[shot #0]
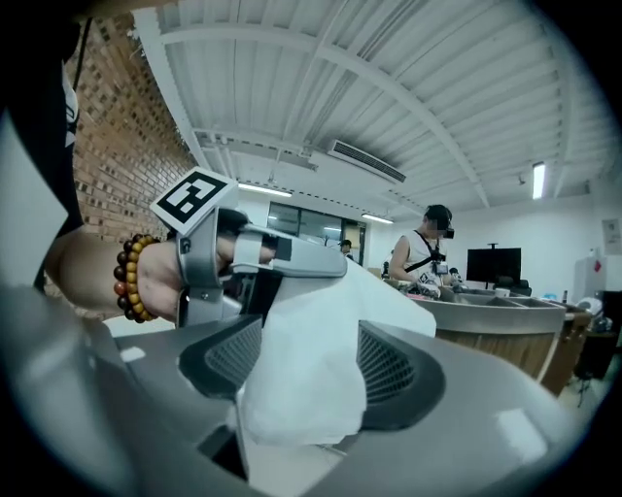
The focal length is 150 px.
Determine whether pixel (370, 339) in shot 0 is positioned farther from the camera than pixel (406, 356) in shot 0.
yep

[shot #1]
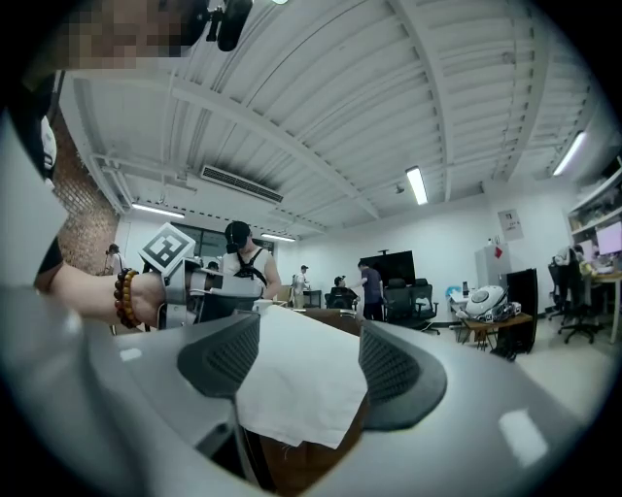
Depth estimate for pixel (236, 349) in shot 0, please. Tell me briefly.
Looks like 0.069 meters.

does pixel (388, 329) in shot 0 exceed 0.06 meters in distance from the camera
yep

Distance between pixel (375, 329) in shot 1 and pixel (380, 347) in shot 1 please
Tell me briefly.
Approximately 0.011 meters.

